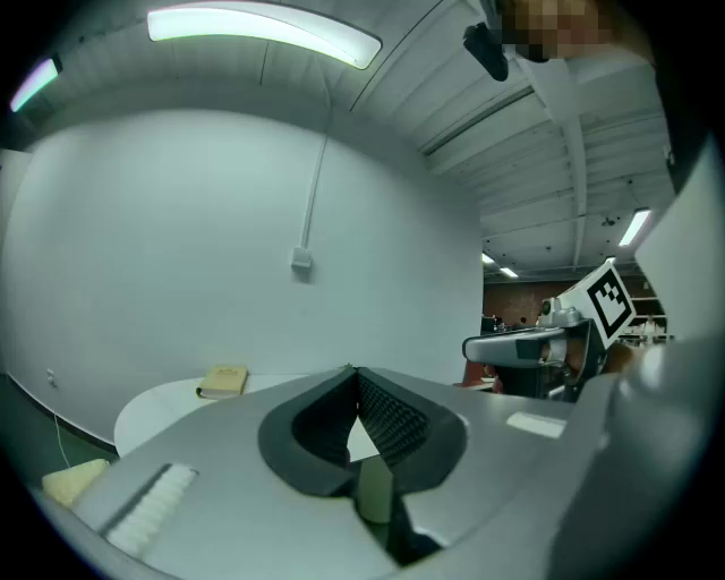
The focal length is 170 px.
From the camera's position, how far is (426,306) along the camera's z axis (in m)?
1.238

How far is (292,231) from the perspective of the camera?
799 mm

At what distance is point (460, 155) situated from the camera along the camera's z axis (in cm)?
111.7

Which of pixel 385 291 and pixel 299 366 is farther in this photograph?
pixel 385 291

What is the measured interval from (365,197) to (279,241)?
60.3 centimetres

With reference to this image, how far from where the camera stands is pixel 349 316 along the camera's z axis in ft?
3.058

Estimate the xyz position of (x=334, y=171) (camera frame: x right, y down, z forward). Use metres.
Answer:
(-0.143, -0.704, 0.913)

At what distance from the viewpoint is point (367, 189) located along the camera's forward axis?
1018 millimetres

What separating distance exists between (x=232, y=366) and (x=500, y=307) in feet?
20.510

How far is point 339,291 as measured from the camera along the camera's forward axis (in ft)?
2.982

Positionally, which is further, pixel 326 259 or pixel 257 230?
pixel 326 259

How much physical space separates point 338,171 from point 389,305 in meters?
0.894

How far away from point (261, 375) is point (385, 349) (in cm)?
72.6

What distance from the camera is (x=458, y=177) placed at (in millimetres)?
1578

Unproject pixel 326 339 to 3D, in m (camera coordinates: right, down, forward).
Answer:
(-0.166, 0.272, 0.866)

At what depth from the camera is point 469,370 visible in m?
1.572

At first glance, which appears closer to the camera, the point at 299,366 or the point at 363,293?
the point at 299,366
